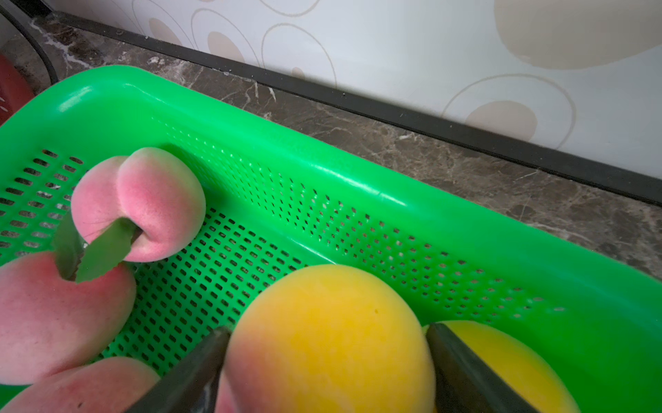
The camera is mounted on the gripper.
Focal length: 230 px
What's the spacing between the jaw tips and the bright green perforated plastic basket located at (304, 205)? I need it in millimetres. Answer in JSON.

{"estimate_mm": 68}

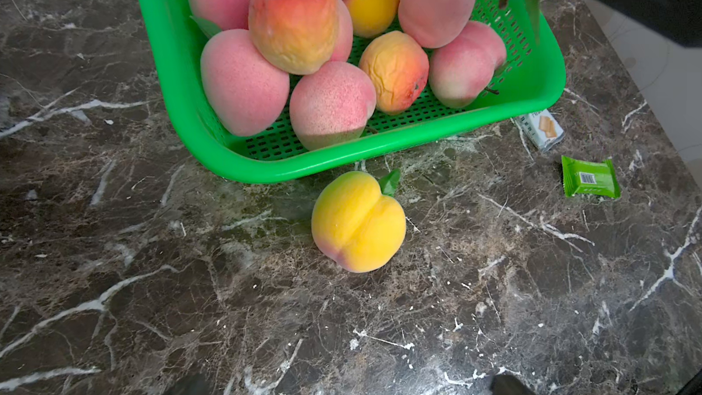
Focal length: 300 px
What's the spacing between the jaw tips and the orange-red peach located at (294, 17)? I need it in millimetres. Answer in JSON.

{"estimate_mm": 207}

